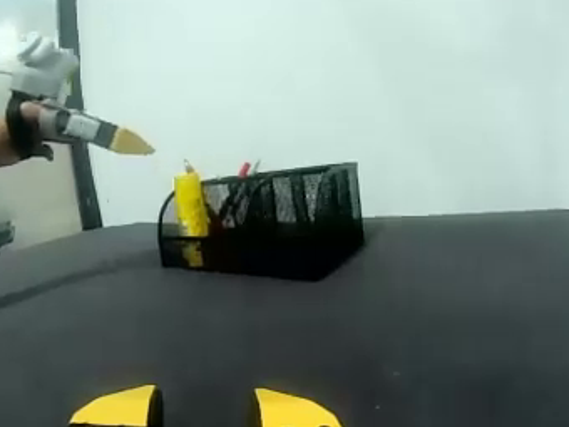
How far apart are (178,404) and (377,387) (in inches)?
3.94

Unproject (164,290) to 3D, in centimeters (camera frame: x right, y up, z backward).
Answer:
(-11.8, -7.8, -33.4)

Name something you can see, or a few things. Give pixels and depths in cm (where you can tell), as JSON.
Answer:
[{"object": "dark counter", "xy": [399, 313], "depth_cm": 23.4}, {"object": "holder", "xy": [265, 220]}]

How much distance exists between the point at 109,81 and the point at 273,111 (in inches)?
21.50

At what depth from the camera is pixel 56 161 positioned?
0.909 meters

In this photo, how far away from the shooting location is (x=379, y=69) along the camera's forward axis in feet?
1.772

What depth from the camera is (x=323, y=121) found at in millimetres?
610

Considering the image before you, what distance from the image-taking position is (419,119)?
0.528 meters

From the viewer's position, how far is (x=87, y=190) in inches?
38.60

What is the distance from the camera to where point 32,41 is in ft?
0.899

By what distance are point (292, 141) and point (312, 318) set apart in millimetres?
455

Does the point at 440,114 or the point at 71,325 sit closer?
the point at 71,325

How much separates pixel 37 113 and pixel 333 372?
35.8cm

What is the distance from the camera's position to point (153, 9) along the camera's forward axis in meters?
0.737

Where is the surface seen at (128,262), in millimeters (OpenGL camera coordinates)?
(-223, -70, -469)

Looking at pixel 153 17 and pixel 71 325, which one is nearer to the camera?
pixel 71 325

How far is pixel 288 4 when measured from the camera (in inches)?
22.98

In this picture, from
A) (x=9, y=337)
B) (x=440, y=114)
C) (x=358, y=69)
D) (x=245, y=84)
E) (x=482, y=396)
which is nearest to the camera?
(x=482, y=396)
